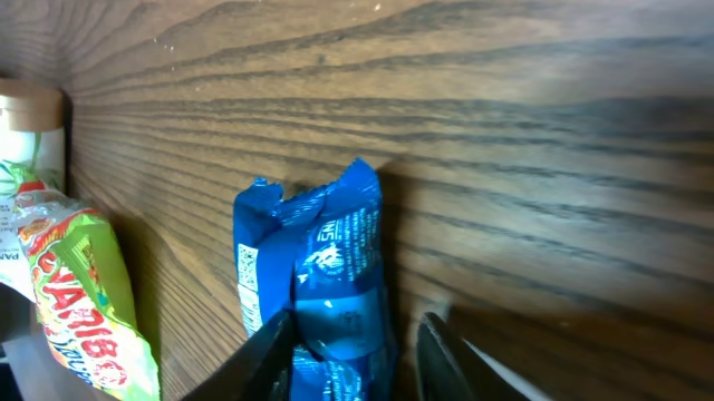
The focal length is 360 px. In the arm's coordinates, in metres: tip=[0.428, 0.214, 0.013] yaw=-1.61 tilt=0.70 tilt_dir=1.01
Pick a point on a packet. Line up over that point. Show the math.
Packet: at (100, 349)
Spot straight below the gripper: (353, 331)
Offset right in the picture ≈ -0.201 m
Offset up in the picture ≈ -0.075 m
Picture right, in the arm's axes = (cos(yaw), sin(yaw)) = (cos(-1.61), sin(-1.61)) = (-0.039, -0.999)
Picture up, in the arm's axes = (-sin(yaw), cos(yaw)) = (0.999, -0.039)
Move = offset right · picture right + offset up · picture up = -0.201 · (-0.039, -0.999) + (-0.075) · (0.999, -0.039) = (-0.067, 0.204) m
Goal = tip + move = (0.428, 0.214) + (-0.067, 0.204) = (0.361, 0.418) m
Length of the move = √((-0.067)² + 0.204²) = 0.215 m
Lined up already (within 0.02 m)? 0.215 ≥ 0.02, so no
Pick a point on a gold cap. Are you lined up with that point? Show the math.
Gold cap: at (30, 101)
Spot straight below the gripper: (353, 331)
Offset right in the picture ≈ -0.298 m
Offset up in the picture ≈ 0.086 m
Picture right, in the arm's axes = (cos(yaw), sin(yaw)) = (cos(-1.61), sin(-1.61)) = (-0.039, -0.999)
Picture up, in the arm's axes = (-sin(yaw), cos(yaw)) = (0.999, -0.039)
Move = offset right · picture right + offset up · picture up = -0.298 · (-0.039, -0.999) + 0.086 · (0.999, -0.039) = (0.098, 0.294) m
Goal = tip + move = (0.428, 0.214) + (0.098, 0.294) = (0.526, 0.508) m
Length of the move = √(0.098² + 0.294²) = 0.310 m
Lined up (within 0.02 m)? 0.310 ≥ 0.02, so no
